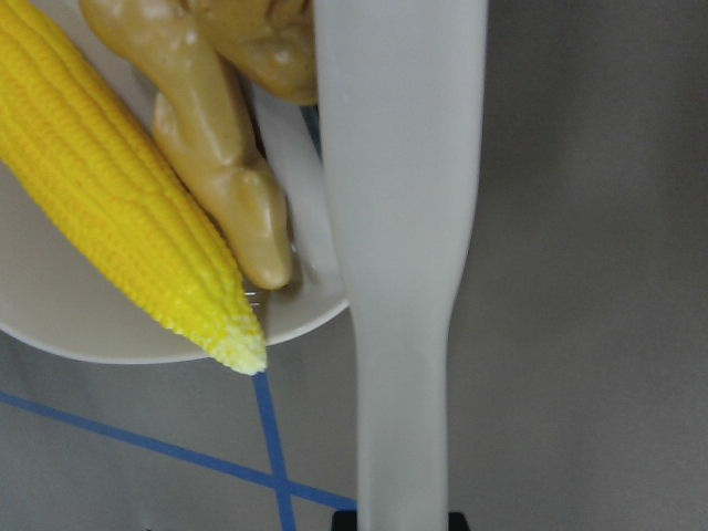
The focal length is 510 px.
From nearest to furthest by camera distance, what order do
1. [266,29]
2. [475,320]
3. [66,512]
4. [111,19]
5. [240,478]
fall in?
[266,29] < [111,19] < [475,320] < [240,478] < [66,512]

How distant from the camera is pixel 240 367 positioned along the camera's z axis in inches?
7.28

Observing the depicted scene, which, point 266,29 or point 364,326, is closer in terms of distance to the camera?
point 364,326

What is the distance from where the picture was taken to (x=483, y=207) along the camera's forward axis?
18.1cm

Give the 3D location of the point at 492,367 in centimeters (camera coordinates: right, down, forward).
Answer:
(5.5, 4.1, 20.3)

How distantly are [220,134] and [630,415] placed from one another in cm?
17.7

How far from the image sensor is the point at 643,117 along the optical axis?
15.0cm

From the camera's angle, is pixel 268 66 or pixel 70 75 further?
pixel 70 75

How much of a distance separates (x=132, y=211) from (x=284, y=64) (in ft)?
0.241

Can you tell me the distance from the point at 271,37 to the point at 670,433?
0.620 ft

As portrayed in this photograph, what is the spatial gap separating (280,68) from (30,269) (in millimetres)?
159

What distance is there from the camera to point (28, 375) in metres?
0.374

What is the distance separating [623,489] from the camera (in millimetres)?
197

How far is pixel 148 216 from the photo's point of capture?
0.177 meters

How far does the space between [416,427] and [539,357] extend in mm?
89

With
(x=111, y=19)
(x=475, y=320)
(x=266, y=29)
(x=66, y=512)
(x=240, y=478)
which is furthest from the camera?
(x=66, y=512)

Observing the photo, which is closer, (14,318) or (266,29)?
(266,29)

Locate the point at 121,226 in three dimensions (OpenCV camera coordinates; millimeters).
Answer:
(-81, -13, 176)

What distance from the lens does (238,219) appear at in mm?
185

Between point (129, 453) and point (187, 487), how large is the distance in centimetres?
5.0

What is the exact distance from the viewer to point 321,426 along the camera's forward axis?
0.257 meters

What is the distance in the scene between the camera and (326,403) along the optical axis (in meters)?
0.250

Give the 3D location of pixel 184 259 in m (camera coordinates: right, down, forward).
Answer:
(-0.059, -0.002, 0.177)
